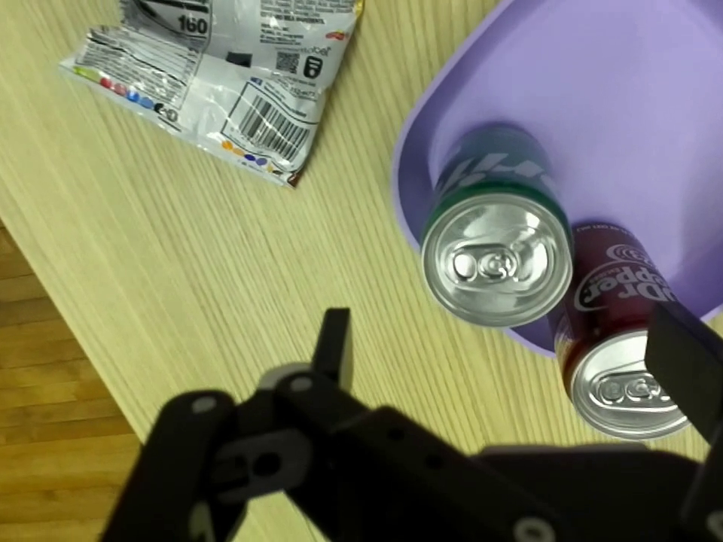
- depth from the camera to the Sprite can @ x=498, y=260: 19.3 centimeters
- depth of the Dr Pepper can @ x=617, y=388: 20.8 centimeters
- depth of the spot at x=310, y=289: 34.1 centimeters
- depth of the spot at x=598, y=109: 26.3 centimeters
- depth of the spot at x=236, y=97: 27.6 centimeters
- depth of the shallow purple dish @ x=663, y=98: 25.6 centimeters
